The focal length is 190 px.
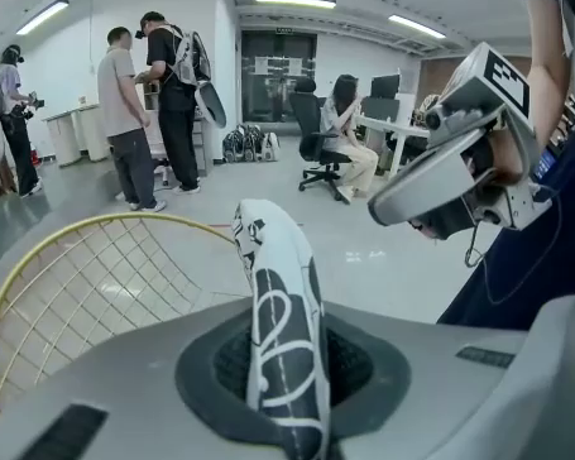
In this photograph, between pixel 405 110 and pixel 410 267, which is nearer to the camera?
pixel 410 267

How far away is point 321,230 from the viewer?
1389 millimetres

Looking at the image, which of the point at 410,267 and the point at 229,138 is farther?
the point at 229,138

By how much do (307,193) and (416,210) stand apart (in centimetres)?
175.0

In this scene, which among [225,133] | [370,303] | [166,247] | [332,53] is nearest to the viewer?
[370,303]

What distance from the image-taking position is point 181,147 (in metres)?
1.374

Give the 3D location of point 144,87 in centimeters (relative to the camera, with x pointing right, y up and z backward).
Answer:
(-172.7, 163.0, -153.8)

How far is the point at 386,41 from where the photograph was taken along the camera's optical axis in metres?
2.919

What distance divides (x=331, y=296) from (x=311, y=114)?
1602 millimetres

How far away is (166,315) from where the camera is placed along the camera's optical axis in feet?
2.680

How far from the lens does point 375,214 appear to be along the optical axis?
141 mm

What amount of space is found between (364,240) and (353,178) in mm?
648

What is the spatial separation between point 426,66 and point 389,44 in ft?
4.710

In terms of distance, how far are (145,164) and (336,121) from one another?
159.6cm

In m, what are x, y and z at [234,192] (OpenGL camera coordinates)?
(-0.523, 0.359, -1.798)

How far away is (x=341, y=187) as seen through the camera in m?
1.766

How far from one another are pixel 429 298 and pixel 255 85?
5.107 m

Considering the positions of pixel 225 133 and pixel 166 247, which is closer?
pixel 166 247

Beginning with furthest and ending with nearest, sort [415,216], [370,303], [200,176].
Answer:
[200,176]
[370,303]
[415,216]

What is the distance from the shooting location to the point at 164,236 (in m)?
1.236

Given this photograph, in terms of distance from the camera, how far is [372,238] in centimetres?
133.0

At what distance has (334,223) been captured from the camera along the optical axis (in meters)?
1.473

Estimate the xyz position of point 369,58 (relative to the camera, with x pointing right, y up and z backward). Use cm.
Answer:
(217.4, 429.0, -345.6)
